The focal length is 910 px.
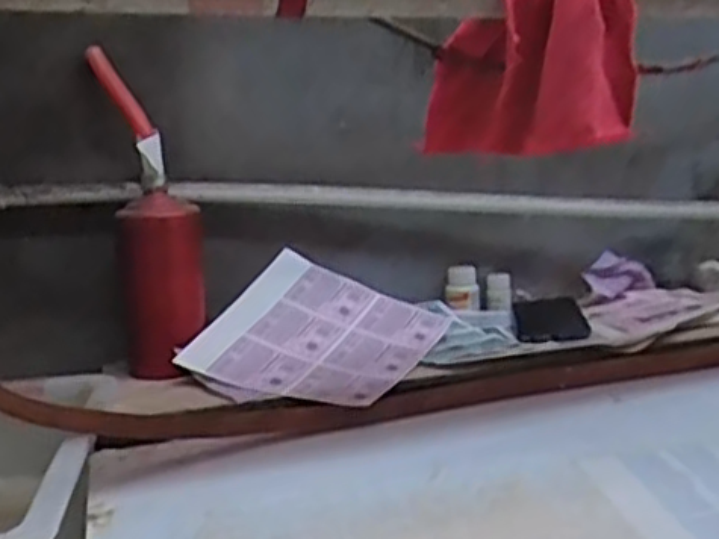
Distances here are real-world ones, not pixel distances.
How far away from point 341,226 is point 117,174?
257 millimetres

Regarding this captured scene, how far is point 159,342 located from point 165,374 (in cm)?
3.3

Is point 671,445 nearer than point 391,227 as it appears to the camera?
Yes

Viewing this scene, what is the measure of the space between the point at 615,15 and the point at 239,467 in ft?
1.436

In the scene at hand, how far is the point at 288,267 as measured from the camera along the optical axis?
1033 mm

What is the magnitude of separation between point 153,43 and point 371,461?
0.475 metres

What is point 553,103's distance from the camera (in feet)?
2.130

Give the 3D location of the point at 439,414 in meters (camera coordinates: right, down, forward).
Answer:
(0.072, 0.130, 0.816)

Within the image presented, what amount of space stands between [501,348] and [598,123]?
1.108 feet

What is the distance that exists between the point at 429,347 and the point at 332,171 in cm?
25.7

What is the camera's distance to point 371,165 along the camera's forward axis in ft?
3.512

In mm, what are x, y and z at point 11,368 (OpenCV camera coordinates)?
(-370, 105, 958)

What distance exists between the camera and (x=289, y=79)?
973mm

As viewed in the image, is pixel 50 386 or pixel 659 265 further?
pixel 659 265

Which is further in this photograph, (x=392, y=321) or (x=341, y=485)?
(x=392, y=321)

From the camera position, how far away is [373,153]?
1.067m

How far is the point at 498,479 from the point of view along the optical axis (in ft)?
2.295

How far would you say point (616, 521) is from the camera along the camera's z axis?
0.650 meters

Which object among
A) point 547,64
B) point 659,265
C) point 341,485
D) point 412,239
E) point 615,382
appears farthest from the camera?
point 659,265

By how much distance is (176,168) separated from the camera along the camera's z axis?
101.9 cm

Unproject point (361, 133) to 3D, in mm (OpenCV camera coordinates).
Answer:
(2, -156, 1044)

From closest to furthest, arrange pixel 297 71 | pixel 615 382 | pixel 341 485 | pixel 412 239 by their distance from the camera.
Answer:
pixel 341 485, pixel 615 382, pixel 297 71, pixel 412 239

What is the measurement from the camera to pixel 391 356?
0.924 metres
